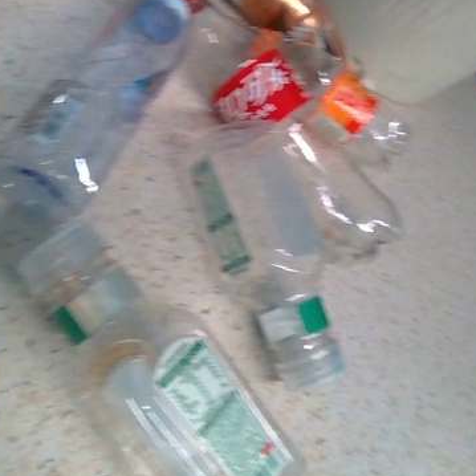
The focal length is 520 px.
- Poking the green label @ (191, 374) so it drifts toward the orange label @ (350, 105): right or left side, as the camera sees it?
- left
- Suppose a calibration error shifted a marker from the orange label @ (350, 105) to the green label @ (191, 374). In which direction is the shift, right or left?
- left
